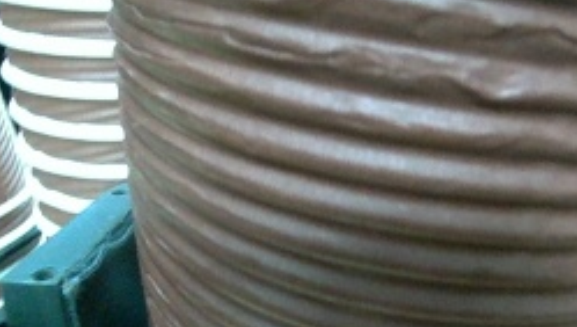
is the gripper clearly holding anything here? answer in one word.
no
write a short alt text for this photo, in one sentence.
a close-up of a brown ribbed surface with a dark teal part at the lower left and bright white ridges behind it.
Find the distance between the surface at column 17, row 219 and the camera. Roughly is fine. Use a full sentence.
Seen from the camera, the surface at column 17, row 219 lies at a depth of 24 centimetres.
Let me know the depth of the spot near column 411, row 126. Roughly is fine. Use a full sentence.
The spot near column 411, row 126 lies at roughly 5 centimetres from the camera.
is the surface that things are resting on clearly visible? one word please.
no
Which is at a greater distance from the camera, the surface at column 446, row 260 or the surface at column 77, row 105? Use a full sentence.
Checking the surface at column 446, row 260 against the surface at column 77, row 105, the farther from the camera turns out to be the surface at column 77, row 105.
